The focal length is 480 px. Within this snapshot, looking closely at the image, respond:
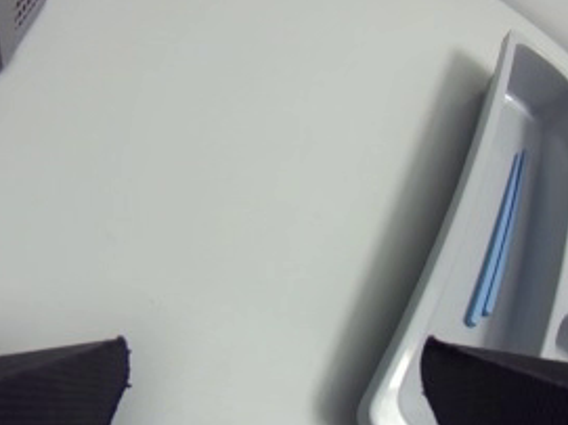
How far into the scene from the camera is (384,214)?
11.50 inches

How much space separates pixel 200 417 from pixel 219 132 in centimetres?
16.4

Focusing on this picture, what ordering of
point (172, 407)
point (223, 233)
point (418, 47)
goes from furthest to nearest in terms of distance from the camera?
point (418, 47) → point (223, 233) → point (172, 407)

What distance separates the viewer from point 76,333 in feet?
0.661

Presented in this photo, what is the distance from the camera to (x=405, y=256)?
0.281 metres

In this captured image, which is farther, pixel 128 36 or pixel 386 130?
pixel 386 130

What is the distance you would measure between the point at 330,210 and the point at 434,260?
0.238ft

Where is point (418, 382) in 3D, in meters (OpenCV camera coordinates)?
(0.074, 0.092, 0.242)

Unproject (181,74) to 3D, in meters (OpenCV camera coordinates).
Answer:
(-0.067, -0.091, 0.298)

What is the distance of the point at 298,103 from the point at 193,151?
86mm

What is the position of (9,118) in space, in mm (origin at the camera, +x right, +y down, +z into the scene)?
(-161, -57, 244)

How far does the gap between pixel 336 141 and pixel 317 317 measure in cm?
12.2

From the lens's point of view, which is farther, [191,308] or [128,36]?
[128,36]

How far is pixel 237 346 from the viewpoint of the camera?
0.224 m

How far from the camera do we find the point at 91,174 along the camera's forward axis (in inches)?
9.59

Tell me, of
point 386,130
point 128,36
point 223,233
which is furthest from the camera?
point 386,130

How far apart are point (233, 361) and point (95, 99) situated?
17.4 centimetres

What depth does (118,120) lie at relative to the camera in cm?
26.6

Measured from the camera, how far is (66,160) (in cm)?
24.3

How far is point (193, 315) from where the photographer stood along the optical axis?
0.737 ft

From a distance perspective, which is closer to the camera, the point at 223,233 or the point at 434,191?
the point at 223,233

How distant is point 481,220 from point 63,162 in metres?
0.273

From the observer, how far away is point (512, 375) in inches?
2.64
